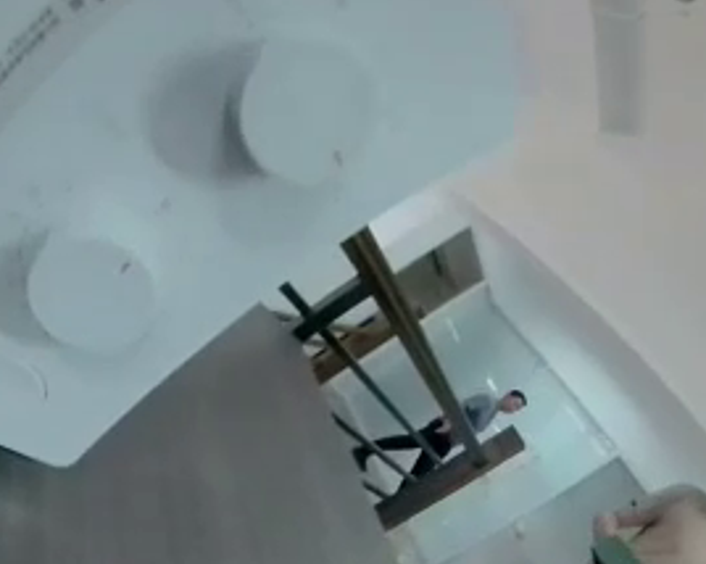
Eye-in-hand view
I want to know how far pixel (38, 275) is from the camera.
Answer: approximately 0.118 metres
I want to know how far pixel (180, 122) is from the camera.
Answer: approximately 0.118 metres
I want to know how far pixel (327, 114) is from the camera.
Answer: approximately 0.126 metres
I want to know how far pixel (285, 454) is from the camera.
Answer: approximately 0.386 metres
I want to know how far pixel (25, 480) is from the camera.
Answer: approximately 0.141 metres
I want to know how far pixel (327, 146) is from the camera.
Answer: approximately 0.131 metres
